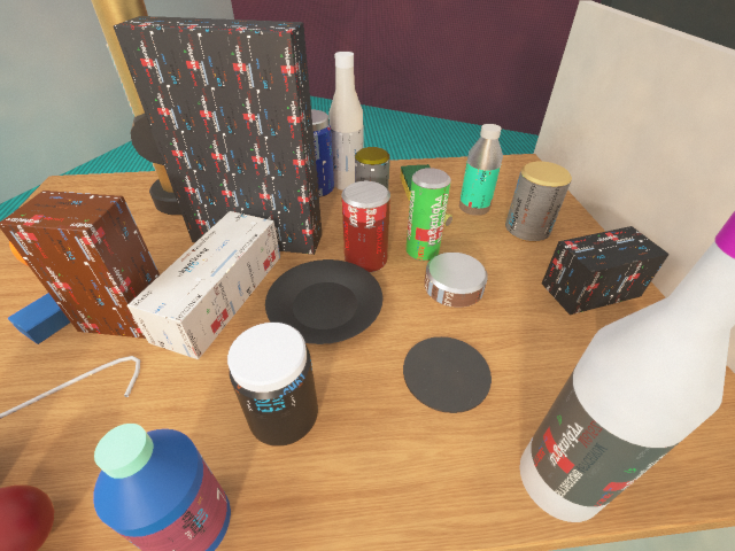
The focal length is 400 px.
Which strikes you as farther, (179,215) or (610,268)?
(179,215)

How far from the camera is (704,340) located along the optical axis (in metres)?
0.220

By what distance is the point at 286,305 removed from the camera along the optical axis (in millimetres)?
545

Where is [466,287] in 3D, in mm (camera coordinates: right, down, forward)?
(131, 16, 534)

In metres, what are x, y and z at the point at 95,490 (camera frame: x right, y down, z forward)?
(-0.186, 0.147, 0.276)

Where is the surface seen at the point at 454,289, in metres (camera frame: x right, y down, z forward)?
(0.114, 0.019, 0.532)

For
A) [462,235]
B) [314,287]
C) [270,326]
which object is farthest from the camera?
[462,235]

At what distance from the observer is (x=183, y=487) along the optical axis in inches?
10.98

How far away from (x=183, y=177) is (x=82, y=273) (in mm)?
197

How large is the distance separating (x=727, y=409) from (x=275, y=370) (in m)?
0.491

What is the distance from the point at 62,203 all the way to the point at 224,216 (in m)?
0.197

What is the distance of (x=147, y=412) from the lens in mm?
438

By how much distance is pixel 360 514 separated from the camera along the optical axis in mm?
366

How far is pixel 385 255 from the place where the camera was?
59.9 centimetres

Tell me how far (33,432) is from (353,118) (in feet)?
1.974

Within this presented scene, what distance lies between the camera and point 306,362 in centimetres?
37.0

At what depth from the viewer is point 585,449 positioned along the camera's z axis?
293 mm

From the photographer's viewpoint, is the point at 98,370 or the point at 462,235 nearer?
the point at 98,370

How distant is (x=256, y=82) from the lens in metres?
0.469

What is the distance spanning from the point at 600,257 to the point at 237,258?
0.463m

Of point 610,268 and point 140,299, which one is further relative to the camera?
point 610,268

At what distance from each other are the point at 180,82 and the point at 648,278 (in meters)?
0.648

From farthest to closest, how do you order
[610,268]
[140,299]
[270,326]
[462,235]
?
[462,235] → [610,268] → [140,299] → [270,326]
